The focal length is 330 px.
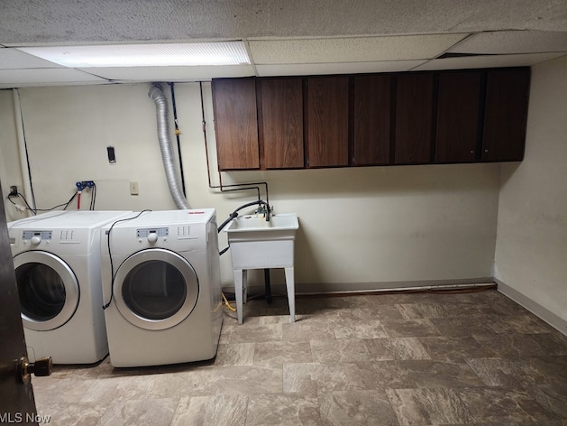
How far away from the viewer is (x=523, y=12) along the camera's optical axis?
4.64ft

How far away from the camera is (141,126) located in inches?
115

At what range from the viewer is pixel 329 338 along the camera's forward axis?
8.12 feet

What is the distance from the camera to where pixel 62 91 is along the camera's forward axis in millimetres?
2844

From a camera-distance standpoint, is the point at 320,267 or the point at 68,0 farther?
the point at 320,267

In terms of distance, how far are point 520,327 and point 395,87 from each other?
6.98 ft

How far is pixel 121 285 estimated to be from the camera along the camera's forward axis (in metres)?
2.07

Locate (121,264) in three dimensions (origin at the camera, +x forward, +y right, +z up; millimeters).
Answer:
(2052, -1022, -326)

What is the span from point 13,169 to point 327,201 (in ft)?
9.41

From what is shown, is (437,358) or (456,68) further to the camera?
(456,68)

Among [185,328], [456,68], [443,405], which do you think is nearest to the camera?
[443,405]

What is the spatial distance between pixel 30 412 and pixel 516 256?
3448mm

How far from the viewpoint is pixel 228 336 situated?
8.41 feet

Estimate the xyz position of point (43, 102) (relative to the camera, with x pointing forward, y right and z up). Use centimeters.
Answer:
(285, -209, 96)

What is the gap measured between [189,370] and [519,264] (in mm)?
2877

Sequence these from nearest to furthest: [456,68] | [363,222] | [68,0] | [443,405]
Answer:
[68,0] < [443,405] < [456,68] < [363,222]

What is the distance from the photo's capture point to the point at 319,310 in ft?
9.60

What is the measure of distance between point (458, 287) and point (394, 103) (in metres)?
1.90

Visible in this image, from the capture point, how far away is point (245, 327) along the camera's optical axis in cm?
269

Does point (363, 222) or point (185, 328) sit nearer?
point (185, 328)

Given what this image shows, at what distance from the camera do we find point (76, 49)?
178 cm

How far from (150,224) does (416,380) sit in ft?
6.32

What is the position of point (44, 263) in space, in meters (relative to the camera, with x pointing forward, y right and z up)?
(2.10, -1.54, -0.33)
